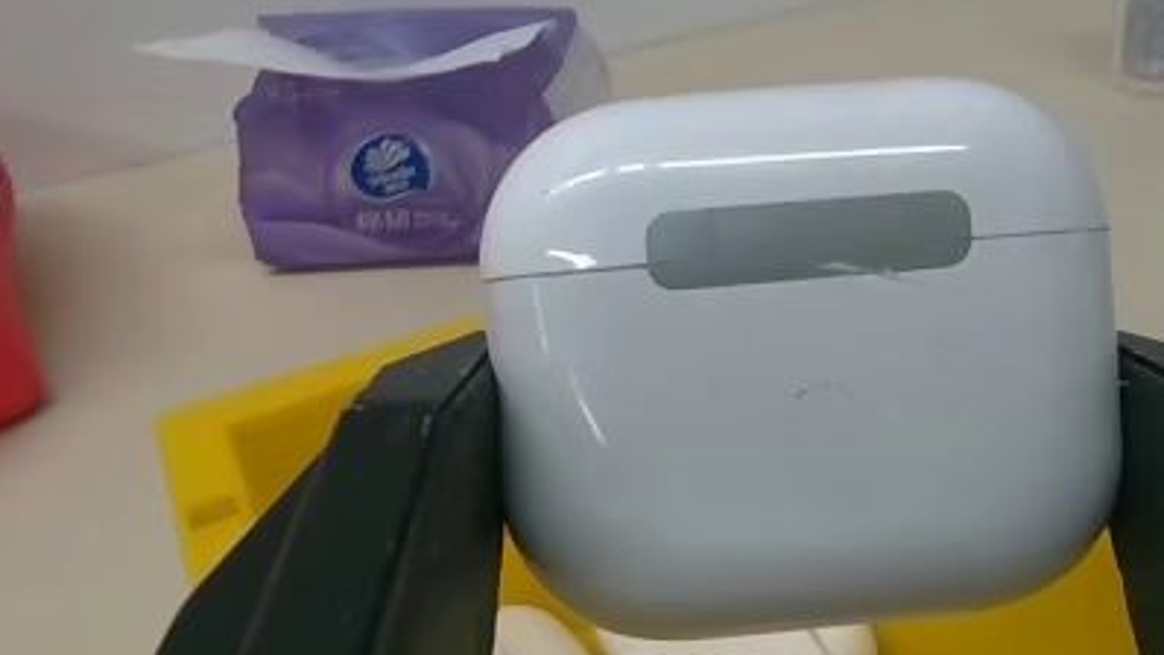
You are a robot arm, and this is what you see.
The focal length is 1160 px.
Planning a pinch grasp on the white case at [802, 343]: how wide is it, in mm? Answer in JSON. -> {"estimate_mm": 48}
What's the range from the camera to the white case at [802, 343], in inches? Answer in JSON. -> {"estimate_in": 3.4}
